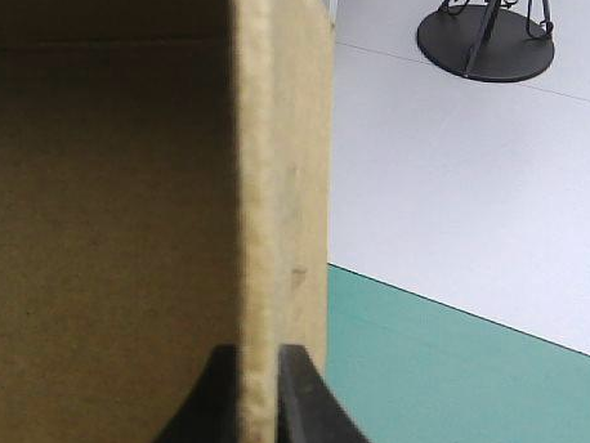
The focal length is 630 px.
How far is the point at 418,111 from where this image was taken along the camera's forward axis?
2210mm

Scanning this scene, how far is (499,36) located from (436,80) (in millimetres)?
368

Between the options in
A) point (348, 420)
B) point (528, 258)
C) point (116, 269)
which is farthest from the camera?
point (528, 258)

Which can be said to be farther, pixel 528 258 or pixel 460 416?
pixel 528 258

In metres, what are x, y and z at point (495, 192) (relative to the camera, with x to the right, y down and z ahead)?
(0.594, -0.086, 1.950)

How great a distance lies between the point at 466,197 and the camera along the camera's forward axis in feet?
6.325

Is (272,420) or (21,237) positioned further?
(21,237)

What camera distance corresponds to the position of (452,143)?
2.096m

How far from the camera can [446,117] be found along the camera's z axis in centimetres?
219.0

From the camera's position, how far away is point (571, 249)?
1.808 meters

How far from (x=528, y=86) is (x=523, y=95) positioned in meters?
0.056

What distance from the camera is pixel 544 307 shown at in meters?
1.665

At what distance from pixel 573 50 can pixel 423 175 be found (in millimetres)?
947

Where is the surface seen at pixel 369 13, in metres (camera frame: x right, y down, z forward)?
(0.301, -0.852, 2.643)

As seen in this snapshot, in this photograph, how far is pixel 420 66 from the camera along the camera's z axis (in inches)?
94.26

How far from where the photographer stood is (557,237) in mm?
1835

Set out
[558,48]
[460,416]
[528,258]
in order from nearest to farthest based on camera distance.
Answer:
[460,416] → [528,258] → [558,48]

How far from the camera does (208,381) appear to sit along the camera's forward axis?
10.0 cm

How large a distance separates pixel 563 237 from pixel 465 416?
54.88 inches

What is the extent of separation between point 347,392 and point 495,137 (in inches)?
67.20

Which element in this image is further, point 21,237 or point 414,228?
point 414,228

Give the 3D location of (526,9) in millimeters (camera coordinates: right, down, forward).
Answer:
(914, -843, 2621)

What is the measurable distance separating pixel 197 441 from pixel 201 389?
0.58 inches
